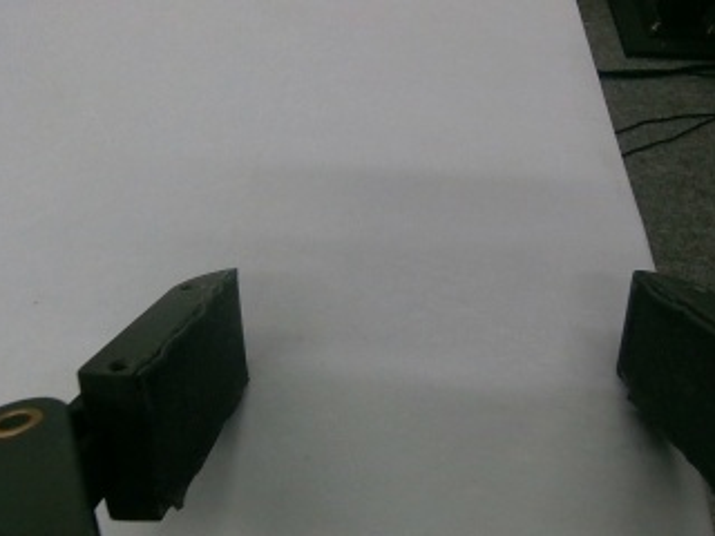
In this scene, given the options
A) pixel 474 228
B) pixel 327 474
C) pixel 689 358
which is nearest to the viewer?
pixel 689 358

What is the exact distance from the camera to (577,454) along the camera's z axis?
0.088m

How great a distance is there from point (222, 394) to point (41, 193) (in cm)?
9.0

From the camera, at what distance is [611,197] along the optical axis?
0.124 meters

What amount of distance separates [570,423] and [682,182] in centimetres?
109.6

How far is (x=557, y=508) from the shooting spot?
8.9cm

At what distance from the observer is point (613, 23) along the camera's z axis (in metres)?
1.219

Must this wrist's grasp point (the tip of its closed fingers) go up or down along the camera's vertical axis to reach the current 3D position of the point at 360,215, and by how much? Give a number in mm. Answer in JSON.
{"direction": "up", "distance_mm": 20}

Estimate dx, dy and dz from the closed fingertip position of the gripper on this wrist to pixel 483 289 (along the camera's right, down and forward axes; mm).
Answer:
(13, -1, 1)

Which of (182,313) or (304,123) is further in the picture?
(304,123)

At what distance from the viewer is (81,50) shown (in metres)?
0.161

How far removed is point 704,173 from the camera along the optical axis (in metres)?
0.972

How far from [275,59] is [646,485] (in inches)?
5.84

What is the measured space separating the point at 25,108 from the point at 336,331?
11.7 cm

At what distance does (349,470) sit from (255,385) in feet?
0.086

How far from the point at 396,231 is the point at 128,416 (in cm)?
7.6

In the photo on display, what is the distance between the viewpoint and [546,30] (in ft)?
0.517

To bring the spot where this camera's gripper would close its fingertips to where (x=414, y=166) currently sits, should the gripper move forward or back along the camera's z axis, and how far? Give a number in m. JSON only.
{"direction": "forward", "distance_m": 0.020}

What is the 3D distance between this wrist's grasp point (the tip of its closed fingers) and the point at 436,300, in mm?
2

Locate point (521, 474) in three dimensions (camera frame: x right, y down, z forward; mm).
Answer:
(32, 41, 93)

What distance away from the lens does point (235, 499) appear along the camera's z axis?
94 mm

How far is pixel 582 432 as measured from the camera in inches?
3.47

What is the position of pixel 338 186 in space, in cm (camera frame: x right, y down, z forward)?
(-0.5, -2.2, 12.9)

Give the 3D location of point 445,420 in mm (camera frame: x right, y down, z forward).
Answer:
(18, 31, 99)

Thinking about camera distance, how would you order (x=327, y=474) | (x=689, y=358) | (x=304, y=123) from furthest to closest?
(x=304, y=123) > (x=327, y=474) > (x=689, y=358)

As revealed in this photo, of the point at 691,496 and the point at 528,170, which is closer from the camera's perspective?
the point at 691,496

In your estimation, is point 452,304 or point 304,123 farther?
point 304,123
